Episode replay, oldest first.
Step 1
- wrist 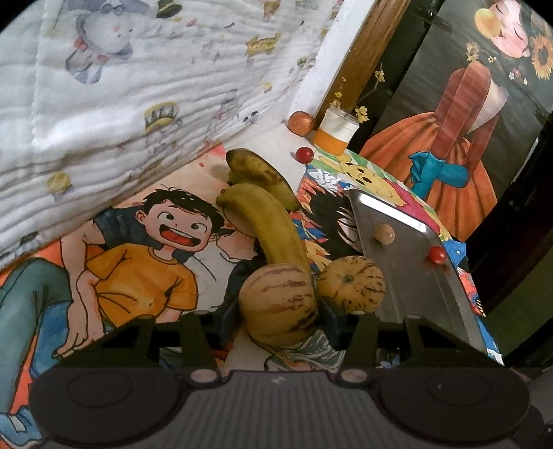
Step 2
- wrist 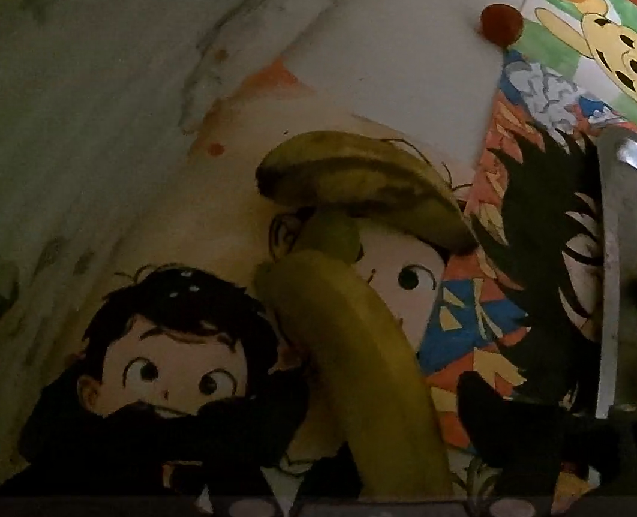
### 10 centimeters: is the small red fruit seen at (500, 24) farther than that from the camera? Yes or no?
Yes

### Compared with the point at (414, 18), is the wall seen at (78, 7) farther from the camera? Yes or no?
No

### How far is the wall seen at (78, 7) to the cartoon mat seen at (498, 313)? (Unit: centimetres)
20.0 centimeters

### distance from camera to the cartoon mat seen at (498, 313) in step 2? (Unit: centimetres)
19.7 centimeters

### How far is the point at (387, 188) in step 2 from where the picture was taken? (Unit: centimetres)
16.8 centimeters

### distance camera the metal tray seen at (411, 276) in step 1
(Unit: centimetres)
30.8 centimeters

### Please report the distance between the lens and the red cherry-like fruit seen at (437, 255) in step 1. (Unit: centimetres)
35.5 centimeters

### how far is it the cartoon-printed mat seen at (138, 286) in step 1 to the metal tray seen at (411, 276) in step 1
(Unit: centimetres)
31.4 centimeters

